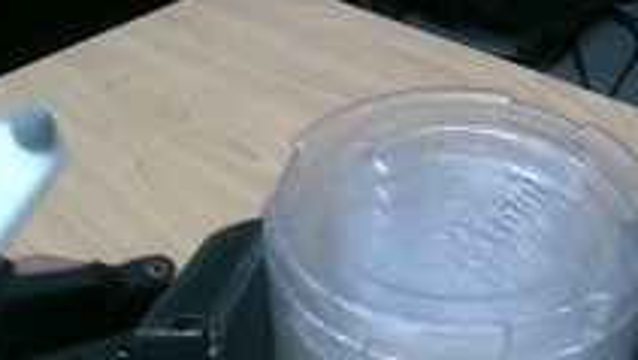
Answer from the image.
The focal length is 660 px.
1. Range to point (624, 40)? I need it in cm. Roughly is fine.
About 170 cm.
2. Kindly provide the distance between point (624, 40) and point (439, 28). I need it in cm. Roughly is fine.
About 51 cm.
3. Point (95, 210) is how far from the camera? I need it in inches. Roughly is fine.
About 15 in.
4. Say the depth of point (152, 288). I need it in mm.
About 166 mm.
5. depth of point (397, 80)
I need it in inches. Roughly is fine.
About 19 in.
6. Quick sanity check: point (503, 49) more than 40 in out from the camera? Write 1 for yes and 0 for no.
1
